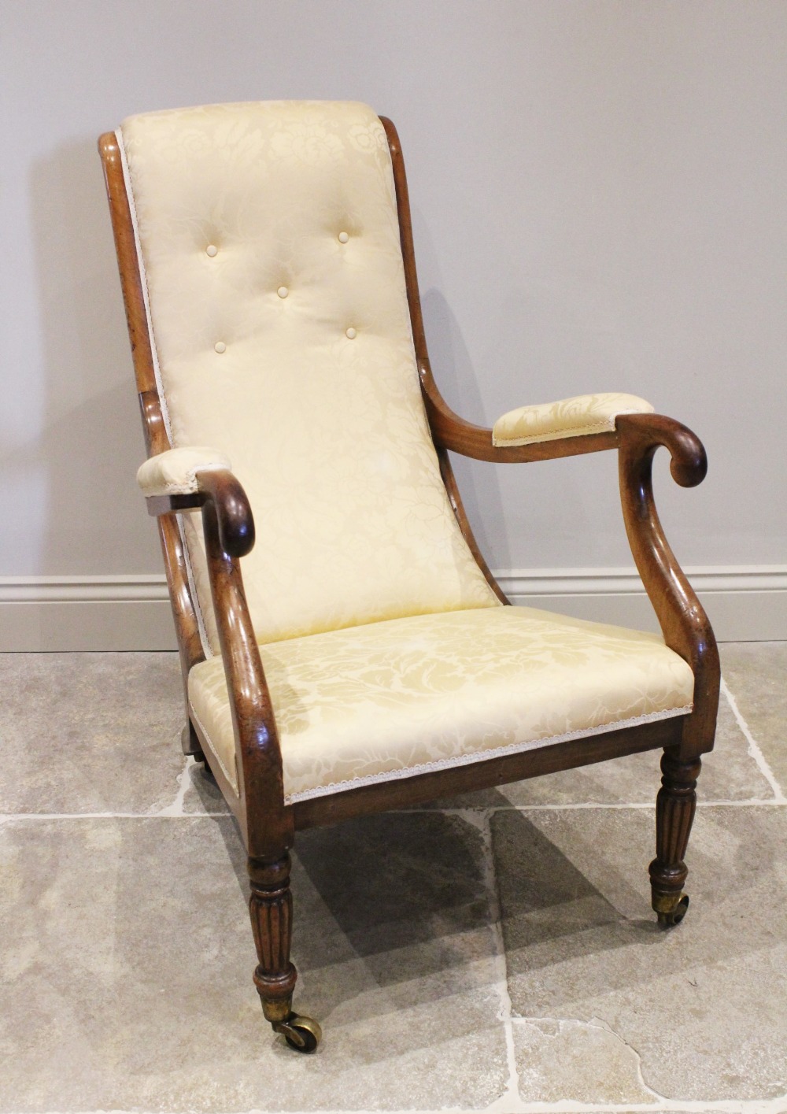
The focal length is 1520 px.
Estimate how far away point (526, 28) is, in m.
2.361
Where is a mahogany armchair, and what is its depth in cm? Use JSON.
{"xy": [360, 509], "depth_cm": 203.0}
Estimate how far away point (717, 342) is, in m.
2.524
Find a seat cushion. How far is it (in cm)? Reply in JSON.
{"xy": [442, 692], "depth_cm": 166.6}
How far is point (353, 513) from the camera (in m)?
2.026
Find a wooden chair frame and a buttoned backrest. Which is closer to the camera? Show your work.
Wooden chair frame: pixel (406, 792), depth ~ 165.6 cm
Buttoned backrest: pixel (296, 360), depth ~ 206.7 cm
Comparison: 165.6 < 206.7
Closer: wooden chair frame
